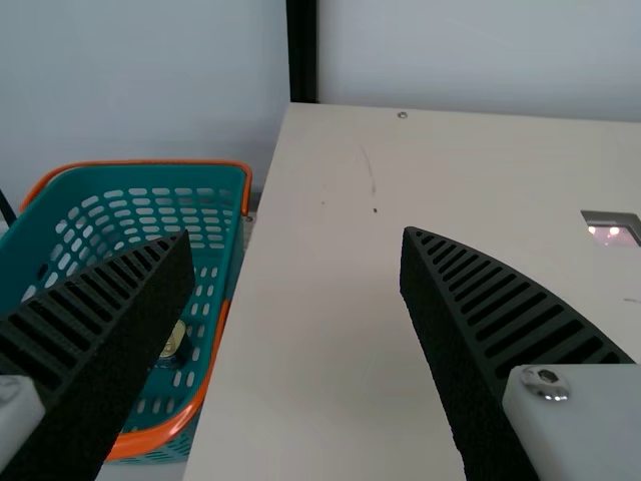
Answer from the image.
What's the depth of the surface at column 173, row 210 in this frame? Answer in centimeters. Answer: 61.3
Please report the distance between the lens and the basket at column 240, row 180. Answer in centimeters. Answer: 51.2
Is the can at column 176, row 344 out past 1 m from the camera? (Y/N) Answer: N.
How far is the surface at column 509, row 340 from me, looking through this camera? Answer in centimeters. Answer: 8.3
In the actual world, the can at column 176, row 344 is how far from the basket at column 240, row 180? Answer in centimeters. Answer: 23.0
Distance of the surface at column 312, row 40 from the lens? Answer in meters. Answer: 0.530
